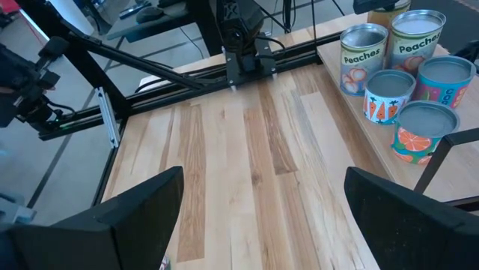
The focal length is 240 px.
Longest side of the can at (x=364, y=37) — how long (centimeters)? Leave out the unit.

11.5

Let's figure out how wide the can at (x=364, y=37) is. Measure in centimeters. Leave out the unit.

6.4

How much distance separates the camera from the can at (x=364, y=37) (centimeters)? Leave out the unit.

38.1

